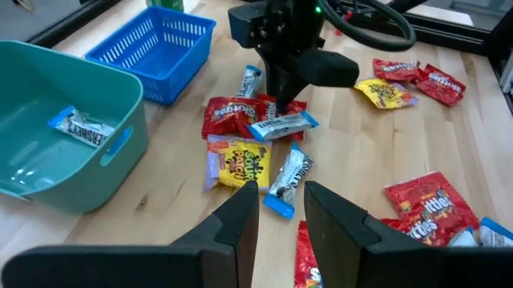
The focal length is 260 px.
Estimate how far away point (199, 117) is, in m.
0.345
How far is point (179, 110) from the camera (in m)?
0.349
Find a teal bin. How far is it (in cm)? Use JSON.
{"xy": [38, 91], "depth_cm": 32.1}
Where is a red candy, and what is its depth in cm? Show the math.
Location: (437, 83)
Edge pixels: (421, 75), (461, 97)
Apparent size = √((461 − 421)² + (97 − 75)²) = 46 px
Real size ≈ 7.0 cm
Depth = focal length × real size ÷ apparent size = 260 × 7.0 ÷ 46 = 39.6 cm
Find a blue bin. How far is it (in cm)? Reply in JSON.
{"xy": [157, 48], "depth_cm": 41.9}
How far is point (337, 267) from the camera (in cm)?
7.3
